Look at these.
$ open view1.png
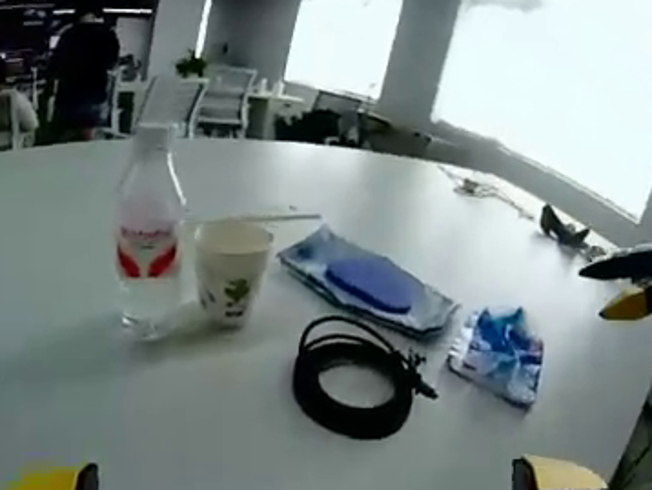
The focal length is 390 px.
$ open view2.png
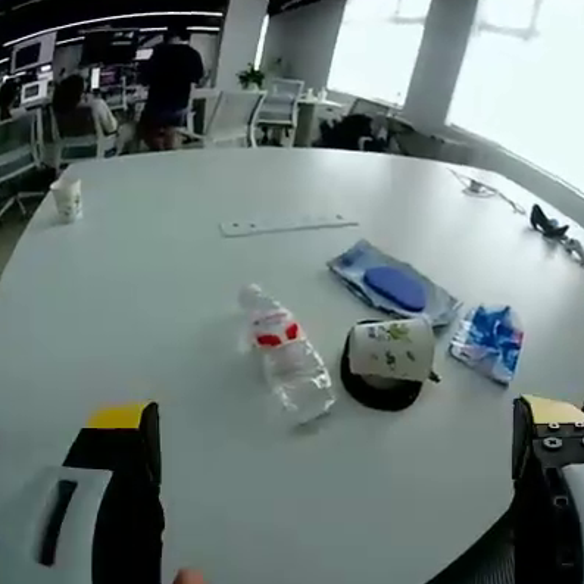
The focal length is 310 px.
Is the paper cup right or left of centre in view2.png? right
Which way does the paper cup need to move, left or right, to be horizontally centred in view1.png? right
